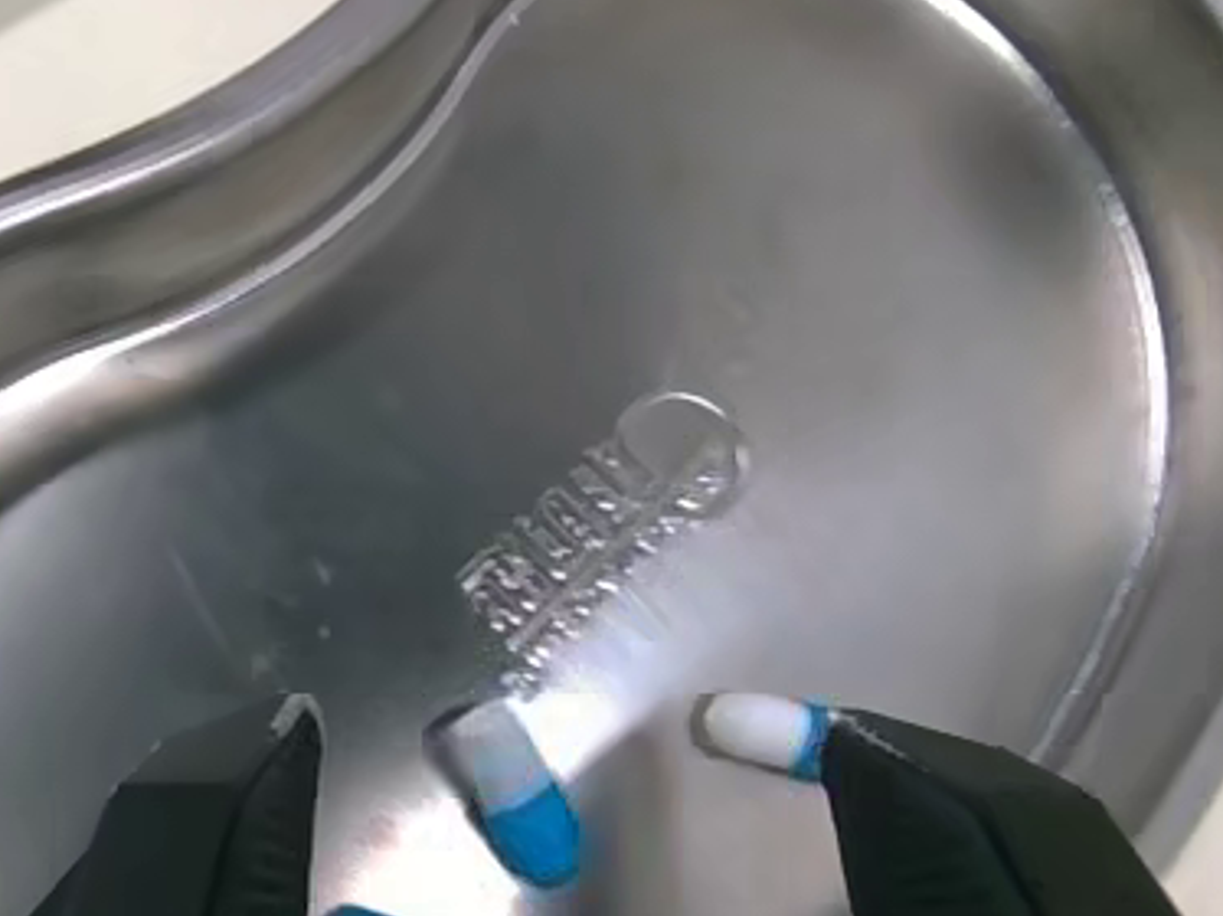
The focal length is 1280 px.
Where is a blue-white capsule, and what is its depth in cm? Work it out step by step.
Pixel: (485, 747)
Edges: (462, 710), (565, 885)
Size in the image = √((565 − 462)² + (885 − 710)²) = 203 px
True size ≈ 1.9 cm
Distance from the camera = focal length × true size / size in the image = 1280 × 1.9 / 203 = 12.0 cm
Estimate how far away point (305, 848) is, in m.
0.109
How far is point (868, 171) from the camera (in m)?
0.143
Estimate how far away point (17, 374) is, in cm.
11.8
